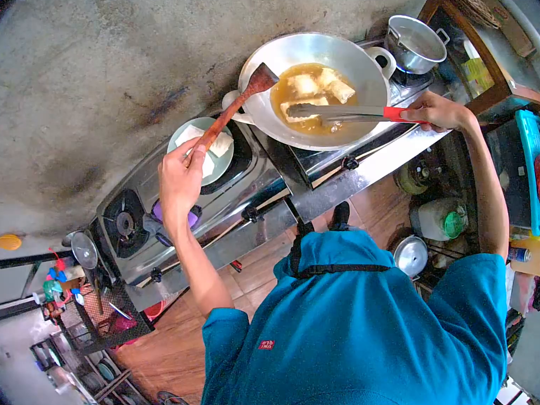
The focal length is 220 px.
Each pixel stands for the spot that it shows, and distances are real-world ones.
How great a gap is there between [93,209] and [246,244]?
2.289 feet

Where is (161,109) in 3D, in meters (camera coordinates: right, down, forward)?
(-0.323, -0.274, 0.540)

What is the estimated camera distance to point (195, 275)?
1.086ft

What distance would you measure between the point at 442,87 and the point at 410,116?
59.4cm

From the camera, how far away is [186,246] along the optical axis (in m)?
0.307

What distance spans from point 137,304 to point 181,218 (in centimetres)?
82.1

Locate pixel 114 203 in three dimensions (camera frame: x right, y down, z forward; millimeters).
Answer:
(-594, 3, 670)

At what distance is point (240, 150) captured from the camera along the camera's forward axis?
609mm

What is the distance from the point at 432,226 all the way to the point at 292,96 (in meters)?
1.180

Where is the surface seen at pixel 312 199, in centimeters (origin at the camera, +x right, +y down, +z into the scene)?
(13.9, -1.1, 70.5)

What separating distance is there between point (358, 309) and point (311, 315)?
0.226ft

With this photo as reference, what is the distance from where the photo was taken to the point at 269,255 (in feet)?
4.725

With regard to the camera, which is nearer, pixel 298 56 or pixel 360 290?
pixel 360 290

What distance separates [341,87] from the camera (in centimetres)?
52.6

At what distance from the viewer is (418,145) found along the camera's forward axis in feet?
2.174

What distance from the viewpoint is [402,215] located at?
1322 millimetres

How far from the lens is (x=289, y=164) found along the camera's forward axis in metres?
0.665

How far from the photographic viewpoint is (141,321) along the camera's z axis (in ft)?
2.495

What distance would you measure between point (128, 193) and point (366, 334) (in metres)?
0.802
